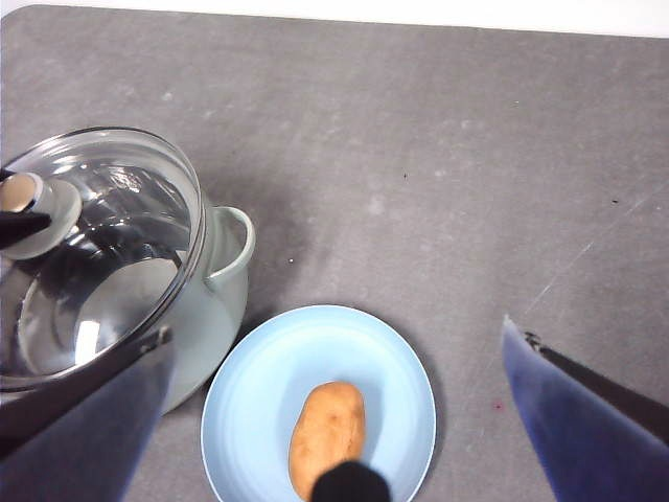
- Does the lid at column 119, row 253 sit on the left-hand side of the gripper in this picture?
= Yes.
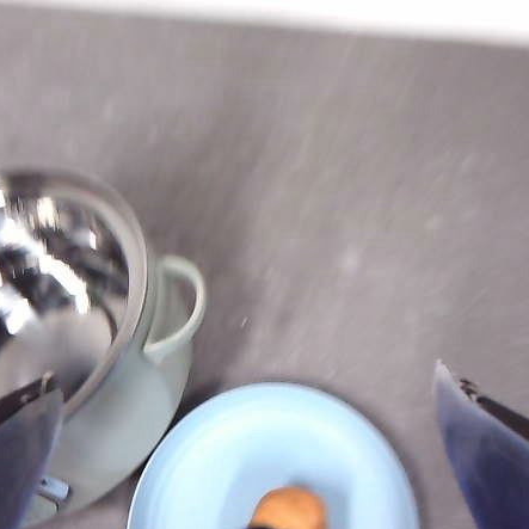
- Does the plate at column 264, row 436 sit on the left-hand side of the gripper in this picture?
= No.
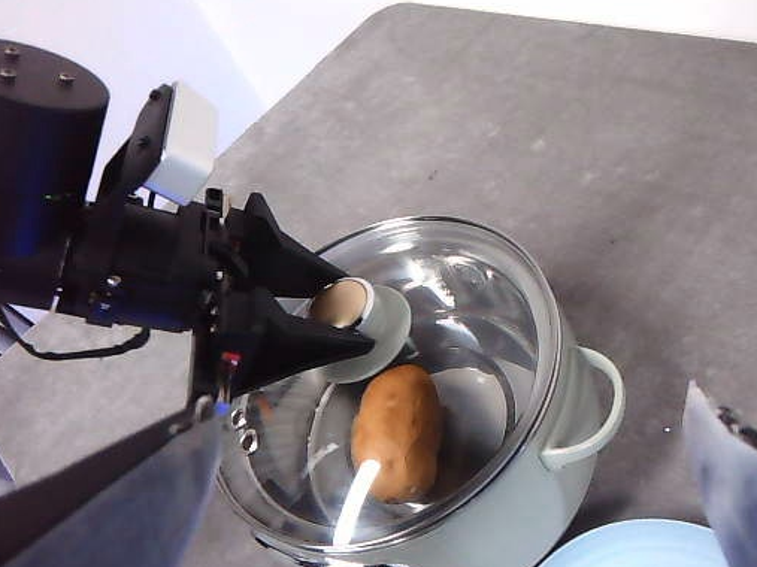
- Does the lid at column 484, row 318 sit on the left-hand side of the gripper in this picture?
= No.
